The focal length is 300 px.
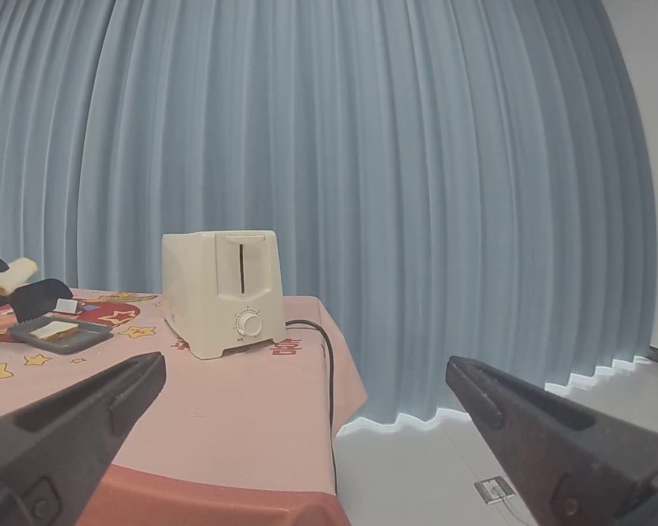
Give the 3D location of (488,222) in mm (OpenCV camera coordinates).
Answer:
(716, -165, 1268)

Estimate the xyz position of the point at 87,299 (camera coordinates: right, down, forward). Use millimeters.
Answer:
(-572, 108, 603)

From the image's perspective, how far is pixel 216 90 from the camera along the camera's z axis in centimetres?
114.5

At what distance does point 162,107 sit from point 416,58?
46.81 inches

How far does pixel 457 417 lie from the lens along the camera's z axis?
4.523 ft

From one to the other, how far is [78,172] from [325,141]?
1.199 metres

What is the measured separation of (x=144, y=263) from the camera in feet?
4.043

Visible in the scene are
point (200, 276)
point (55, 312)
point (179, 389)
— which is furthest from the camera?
point (55, 312)

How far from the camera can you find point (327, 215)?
4.055ft

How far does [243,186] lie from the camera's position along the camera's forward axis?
1.173 meters

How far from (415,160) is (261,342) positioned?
3.545 ft

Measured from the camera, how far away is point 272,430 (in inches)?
9.24

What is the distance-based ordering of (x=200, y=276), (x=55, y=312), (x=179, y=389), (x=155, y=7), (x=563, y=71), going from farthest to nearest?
1. (x=563, y=71)
2. (x=155, y=7)
3. (x=55, y=312)
4. (x=200, y=276)
5. (x=179, y=389)

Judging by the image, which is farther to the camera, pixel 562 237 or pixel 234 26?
pixel 562 237

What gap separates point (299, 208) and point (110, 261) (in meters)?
0.914

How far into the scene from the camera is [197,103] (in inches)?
44.92

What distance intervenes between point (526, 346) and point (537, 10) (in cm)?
183.4

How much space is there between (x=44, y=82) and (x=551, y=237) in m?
2.803

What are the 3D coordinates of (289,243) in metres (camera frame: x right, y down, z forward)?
(-0.160, -0.077, 1.215)

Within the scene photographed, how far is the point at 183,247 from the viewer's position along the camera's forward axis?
382 mm

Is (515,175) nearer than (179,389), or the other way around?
(179,389)

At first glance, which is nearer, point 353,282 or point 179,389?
point 179,389

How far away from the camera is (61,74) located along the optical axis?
40.85 inches
